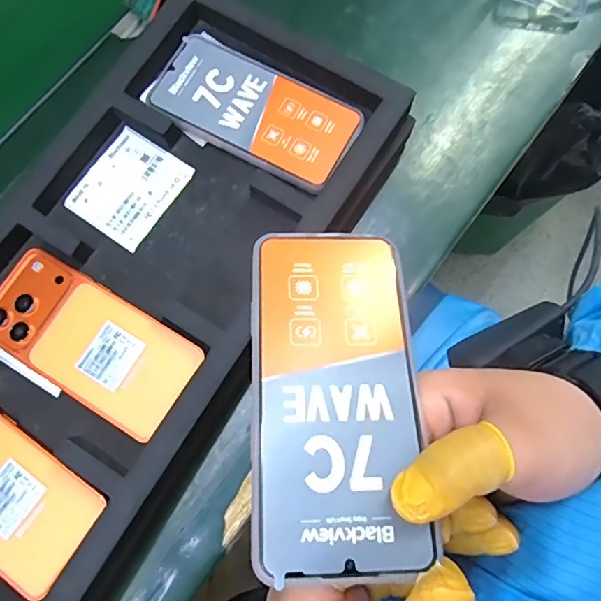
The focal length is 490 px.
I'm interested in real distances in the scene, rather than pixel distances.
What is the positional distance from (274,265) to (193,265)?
131 mm

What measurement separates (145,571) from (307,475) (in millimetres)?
241

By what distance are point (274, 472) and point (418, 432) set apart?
0.223ft

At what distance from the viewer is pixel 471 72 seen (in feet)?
1.503

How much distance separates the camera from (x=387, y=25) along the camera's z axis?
0.480 meters

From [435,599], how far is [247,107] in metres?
0.353

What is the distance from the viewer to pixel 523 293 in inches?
47.86

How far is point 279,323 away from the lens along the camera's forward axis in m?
0.241

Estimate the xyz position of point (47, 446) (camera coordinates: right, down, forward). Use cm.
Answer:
(-17.8, 10.2, 34.1)

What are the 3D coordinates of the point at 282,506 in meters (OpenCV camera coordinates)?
(-0.007, 0.087, 0.205)

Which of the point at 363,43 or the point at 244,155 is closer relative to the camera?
the point at 244,155

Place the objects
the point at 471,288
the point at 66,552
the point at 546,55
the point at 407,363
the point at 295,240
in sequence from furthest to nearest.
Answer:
1. the point at 471,288
2. the point at 546,55
3. the point at 66,552
4. the point at 295,240
5. the point at 407,363

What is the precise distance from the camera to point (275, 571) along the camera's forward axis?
0.193 meters

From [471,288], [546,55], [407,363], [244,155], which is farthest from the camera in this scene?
[471,288]

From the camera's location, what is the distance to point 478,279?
120.1cm

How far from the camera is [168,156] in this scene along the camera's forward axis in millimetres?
397

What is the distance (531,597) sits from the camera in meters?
0.229

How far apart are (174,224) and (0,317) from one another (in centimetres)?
14.5

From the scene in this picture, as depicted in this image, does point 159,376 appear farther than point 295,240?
Yes

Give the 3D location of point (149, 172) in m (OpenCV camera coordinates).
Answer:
(-0.123, -0.104, 0.394)

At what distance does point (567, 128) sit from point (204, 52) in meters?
0.489

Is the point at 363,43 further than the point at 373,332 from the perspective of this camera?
Yes

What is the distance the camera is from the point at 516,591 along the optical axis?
23.5cm
